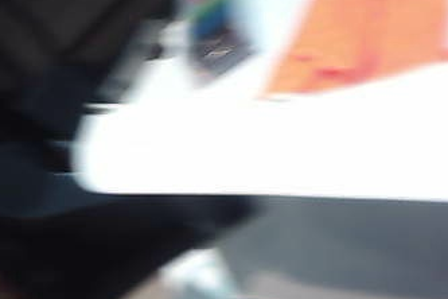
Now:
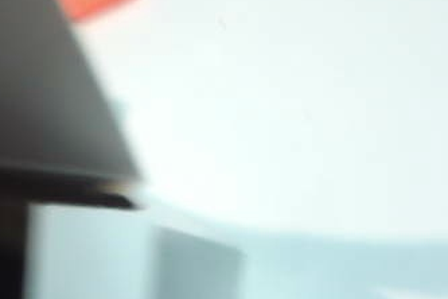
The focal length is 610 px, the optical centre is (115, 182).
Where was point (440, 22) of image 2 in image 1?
out of view
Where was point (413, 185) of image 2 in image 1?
out of view
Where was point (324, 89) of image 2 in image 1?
out of view
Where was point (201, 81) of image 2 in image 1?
out of view
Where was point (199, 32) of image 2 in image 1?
out of view
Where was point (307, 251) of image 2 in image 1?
out of view
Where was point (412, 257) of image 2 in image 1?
out of view
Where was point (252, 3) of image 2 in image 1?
out of view
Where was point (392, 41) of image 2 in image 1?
out of view
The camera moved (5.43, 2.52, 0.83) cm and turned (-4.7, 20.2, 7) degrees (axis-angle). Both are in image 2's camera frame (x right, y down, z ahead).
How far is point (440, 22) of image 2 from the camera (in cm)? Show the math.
In image 1: out of view, so can't triangulate
Depth: about 31.6 cm
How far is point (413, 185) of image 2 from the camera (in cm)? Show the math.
In image 1: out of view, so can't triangulate
Depth: about 28.2 cm
